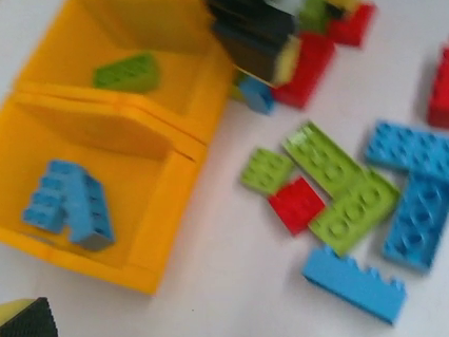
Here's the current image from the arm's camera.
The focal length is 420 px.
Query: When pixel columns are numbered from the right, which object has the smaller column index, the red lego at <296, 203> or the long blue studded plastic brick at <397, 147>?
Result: The long blue studded plastic brick
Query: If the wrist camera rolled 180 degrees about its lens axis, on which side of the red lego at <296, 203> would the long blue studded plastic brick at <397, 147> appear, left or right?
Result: Left
